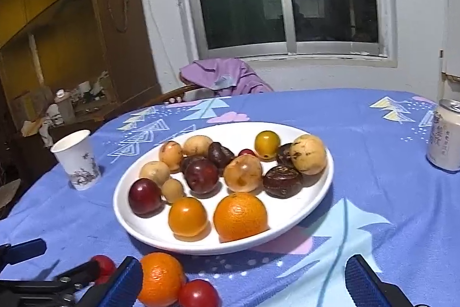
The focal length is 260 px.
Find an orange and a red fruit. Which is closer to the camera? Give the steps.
Orange: at (239, 217), depth ≈ 20.6 cm
Red fruit: at (197, 296), depth ≈ 17.2 cm
Comparison: 17.2 < 20.6
Answer: red fruit
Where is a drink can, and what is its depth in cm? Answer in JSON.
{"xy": [452, 116], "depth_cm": 24.4}
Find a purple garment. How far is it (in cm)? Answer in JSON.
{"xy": [226, 77], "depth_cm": 107.8}
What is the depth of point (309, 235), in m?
0.236
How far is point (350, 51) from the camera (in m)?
1.225
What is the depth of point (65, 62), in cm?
133.8
